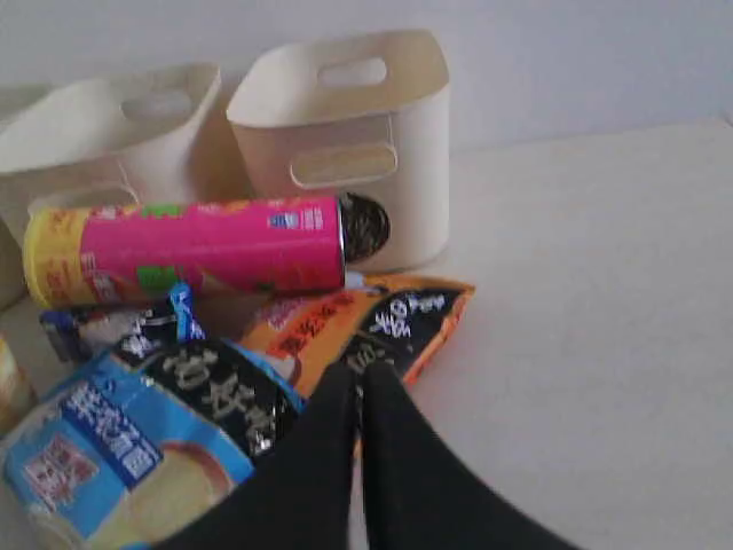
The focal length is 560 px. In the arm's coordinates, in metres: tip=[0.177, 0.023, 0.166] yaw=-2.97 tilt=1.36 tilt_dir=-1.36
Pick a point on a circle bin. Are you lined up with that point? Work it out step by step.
Circle bin: pixel (372, 140)
Spot straight below the gripper: below the image
Offset right in the image ≈ -0.001 m
Offset up in the image ≈ 0.299 m
Image right, in the arm's axes = (cos(yaw), sin(yaw)) = (cos(-2.97), sin(-2.97)) = (-0.985, -0.171)
Image up, in the arm's axes = (-sin(yaw), cos(yaw)) = (0.171, -0.985)
Move = offset right × image right + offset up × image up = -0.001 × (-0.985, -0.171) + 0.299 × (0.171, -0.985) = (0.052, -0.294) m
Goal = tip + move = (0.177, 0.023) + (0.052, -0.294) = (0.229, -0.271) m
Distance to move = √(0.052² + (-0.294)²) = 0.299 m
Lined up (within 0.02 m)? 0.299 ≥ 0.02, so no
